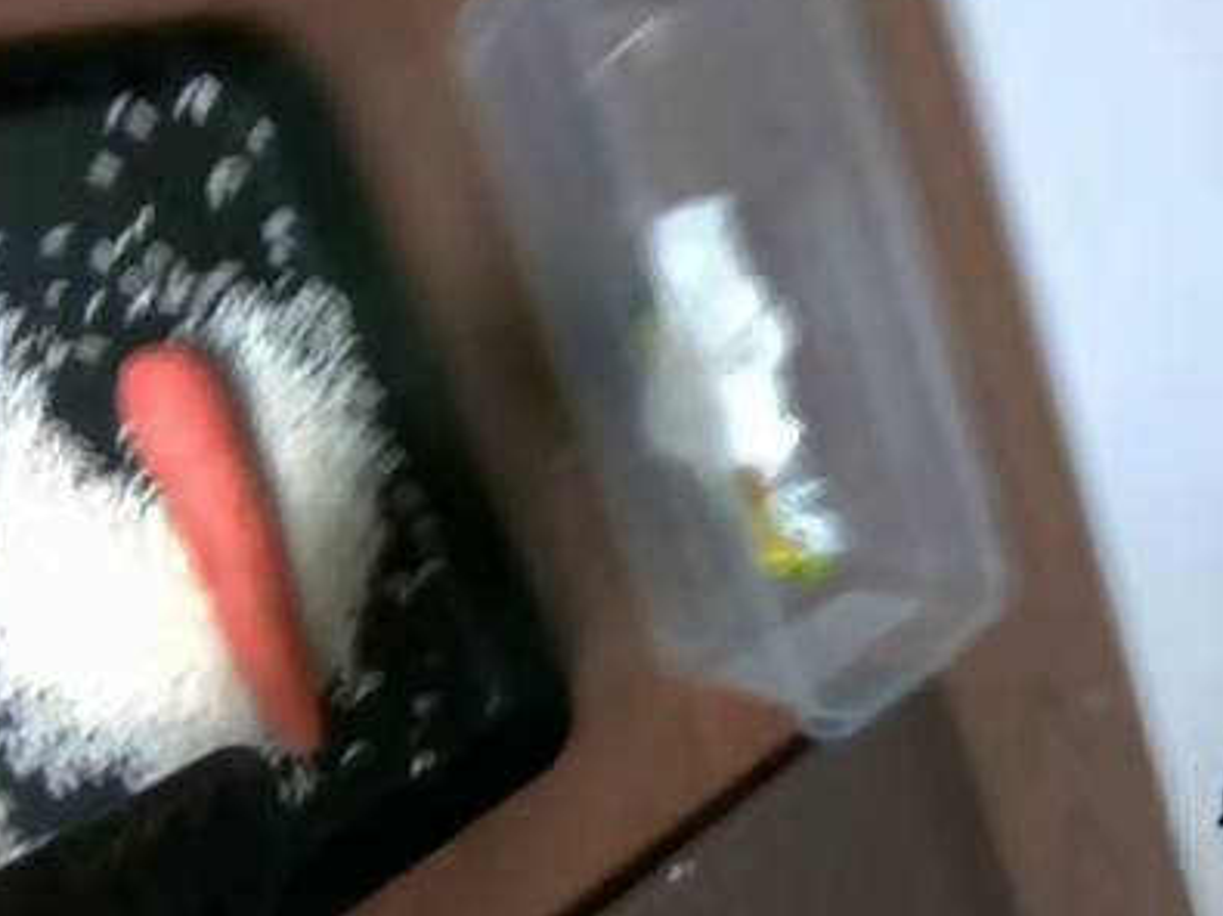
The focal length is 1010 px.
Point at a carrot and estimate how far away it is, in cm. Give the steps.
Position in the image: (178, 394)
Edge pixels: (151, 348), (322, 719)
Apparent size = √((322 - 151)² + (719 - 348)²) = 409 px
True size ≈ 13.3 cm
Distance from the camera = focal length · true size / apparent size = 1010 · 13.3 / 409 = 32.8 cm
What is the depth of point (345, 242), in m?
0.360
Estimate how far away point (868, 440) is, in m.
0.469
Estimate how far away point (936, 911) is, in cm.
54.3
